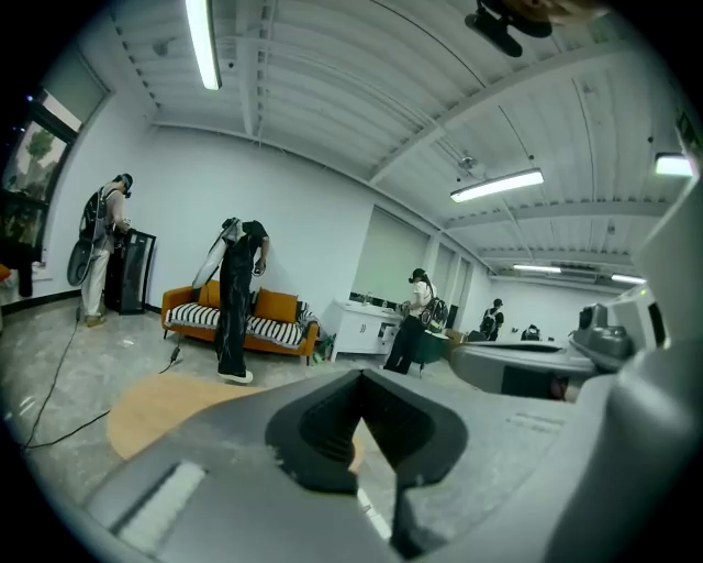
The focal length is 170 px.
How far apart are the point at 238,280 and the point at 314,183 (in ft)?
5.603

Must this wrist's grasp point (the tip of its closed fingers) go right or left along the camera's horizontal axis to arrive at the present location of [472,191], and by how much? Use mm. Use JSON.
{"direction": "right", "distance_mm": 1317}

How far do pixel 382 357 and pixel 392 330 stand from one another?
0.588 m

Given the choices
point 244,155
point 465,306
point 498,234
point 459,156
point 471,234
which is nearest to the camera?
point 459,156

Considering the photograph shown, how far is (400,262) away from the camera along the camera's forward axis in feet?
9.529

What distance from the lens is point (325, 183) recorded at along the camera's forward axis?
2.123 meters

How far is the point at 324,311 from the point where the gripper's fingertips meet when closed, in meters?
2.258

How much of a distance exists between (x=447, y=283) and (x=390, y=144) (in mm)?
2993

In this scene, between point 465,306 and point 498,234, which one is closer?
point 498,234

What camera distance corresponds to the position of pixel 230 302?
42.60 inches

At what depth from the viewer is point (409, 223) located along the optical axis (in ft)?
9.305

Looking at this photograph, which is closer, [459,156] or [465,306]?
[459,156]

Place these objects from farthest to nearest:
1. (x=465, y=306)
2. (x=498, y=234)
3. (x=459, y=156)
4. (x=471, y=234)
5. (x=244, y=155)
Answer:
(x=465, y=306)
(x=471, y=234)
(x=498, y=234)
(x=244, y=155)
(x=459, y=156)

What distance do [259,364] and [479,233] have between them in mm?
4130

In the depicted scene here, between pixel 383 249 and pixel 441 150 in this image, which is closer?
pixel 441 150

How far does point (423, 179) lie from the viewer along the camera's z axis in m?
1.998

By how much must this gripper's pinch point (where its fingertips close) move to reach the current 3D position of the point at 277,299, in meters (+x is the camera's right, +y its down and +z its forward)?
(-0.928, 0.124, 1.755)

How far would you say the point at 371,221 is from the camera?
258.2cm

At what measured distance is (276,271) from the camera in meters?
2.005

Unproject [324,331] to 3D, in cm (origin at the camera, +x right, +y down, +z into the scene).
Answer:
(-42.7, 66.9, 229.8)

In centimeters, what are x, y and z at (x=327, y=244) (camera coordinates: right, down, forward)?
(-36.8, -55.7, 223.8)

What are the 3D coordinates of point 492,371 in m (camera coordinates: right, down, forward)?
(0.095, 0.059, 0.086)

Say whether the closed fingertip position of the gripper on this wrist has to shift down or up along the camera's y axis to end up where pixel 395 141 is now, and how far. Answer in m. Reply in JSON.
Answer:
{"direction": "up", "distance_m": 1.670}

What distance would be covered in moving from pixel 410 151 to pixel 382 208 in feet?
3.793

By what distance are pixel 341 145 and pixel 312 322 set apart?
2.202 m

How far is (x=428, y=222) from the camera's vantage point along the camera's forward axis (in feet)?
9.680

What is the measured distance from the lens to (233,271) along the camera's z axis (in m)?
1.113
